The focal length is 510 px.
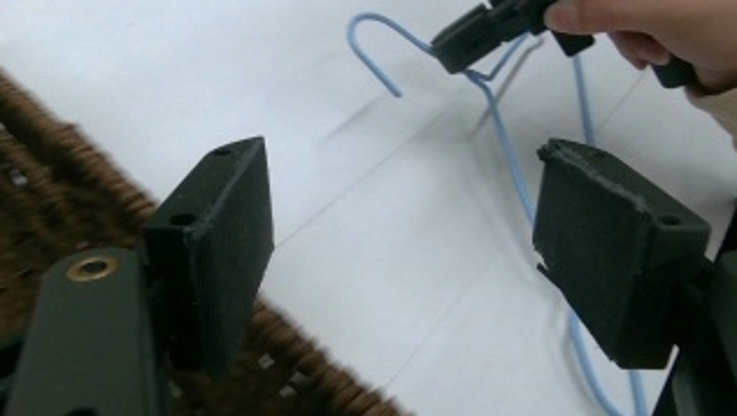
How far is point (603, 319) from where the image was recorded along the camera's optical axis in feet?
0.29

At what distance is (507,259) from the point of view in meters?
0.29

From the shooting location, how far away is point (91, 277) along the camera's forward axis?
7.3 cm

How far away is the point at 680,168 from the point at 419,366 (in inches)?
10.27

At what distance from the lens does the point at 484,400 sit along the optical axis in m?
0.24

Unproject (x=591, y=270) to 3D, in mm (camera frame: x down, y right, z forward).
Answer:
(12, 42, 94)

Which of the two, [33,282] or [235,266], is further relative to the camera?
[33,282]

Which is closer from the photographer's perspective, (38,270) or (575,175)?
(575,175)

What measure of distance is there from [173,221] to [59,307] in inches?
0.79

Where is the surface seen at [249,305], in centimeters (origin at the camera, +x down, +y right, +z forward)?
(1.9, -2.3, 9.9)

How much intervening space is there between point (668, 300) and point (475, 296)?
7.71 inches

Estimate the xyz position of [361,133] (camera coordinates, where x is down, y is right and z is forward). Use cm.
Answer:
(-5.0, -0.5, 34.0)

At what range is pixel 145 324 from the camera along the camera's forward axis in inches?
2.55

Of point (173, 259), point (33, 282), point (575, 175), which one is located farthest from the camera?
point (33, 282)

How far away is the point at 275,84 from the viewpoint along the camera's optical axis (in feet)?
1.17

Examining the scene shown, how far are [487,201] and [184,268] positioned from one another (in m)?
0.27

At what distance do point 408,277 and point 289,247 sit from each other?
0.218ft

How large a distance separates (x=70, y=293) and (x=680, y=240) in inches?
3.54

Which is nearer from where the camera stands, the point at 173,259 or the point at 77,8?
the point at 173,259

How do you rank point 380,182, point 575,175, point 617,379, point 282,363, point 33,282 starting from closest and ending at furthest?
point 575,175, point 282,363, point 33,282, point 617,379, point 380,182

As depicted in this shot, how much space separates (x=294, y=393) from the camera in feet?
0.43

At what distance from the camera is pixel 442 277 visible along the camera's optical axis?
0.912ft

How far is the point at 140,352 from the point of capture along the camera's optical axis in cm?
5.9
